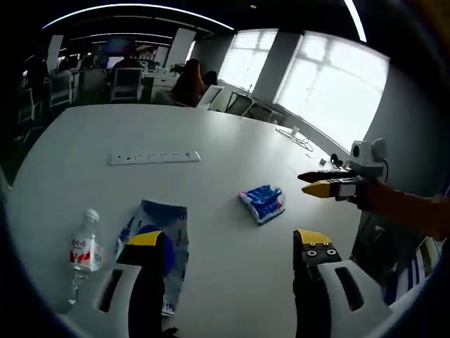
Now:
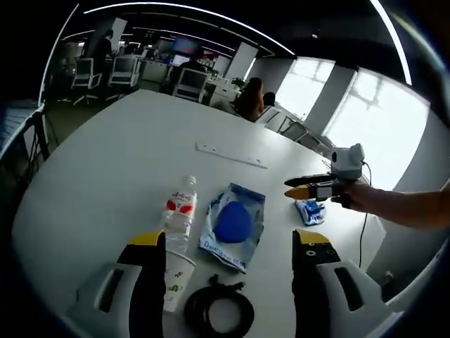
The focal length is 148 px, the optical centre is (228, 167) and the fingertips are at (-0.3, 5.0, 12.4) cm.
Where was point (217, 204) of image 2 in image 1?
[127, 235]
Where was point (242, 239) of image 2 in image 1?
[164, 275]
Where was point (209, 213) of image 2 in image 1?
[118, 250]
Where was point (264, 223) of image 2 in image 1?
[190, 246]
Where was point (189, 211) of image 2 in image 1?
[86, 260]
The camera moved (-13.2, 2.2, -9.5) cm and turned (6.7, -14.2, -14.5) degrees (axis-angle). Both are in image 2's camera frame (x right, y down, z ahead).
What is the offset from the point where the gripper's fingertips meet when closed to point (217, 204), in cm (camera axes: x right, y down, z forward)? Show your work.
Match in image 1: (127, 235)
Lens distortion: too large to triangulate
Estimated depth ≈ 32.7 cm
Right of the camera = (x - centre x) · depth / focal length = (217 - 228) · 32.7 / 148 = -2.4 cm
Down from the camera = (y - centre y) · depth / focal length = (204 - 167) · 32.7 / 148 = 8.2 cm
Offset = (right, down, depth) - fingertips = (-2.4, 8.2, 32.7) - (-0.3, 5.0, 12.4) = (-2.1, 3.2, 20.3) cm
Between the fingers? no
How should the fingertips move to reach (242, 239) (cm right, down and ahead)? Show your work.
Match in image 1: (164, 275)
Lens distortion: too large to triangulate
Estimated depth ≈ 27.6 cm
Right of the camera ≈ 2.9 cm
Down from the camera ≈ 14.7 cm
Offset = (right, down, depth) - fingertips = (2.9, 14.7, 27.6) - (-0.3, 5.0, 12.4) = (3.2, 9.7, 15.2) cm
Between the fingers? no
